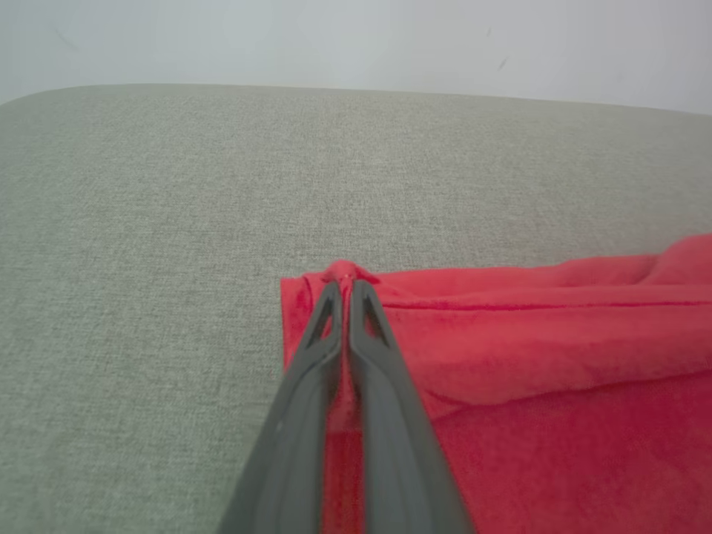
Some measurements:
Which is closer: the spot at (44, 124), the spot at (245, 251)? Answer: the spot at (245, 251)
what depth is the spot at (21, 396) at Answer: ~12.2 cm
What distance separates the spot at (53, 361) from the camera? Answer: ~13.1 cm
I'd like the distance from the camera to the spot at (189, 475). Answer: ~11.2 cm
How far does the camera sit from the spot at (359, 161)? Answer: ~23.8 cm
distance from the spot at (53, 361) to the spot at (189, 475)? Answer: ~7.4 cm
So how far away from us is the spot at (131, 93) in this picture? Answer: ~32.2 cm
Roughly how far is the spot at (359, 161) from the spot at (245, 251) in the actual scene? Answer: ~10.4 cm
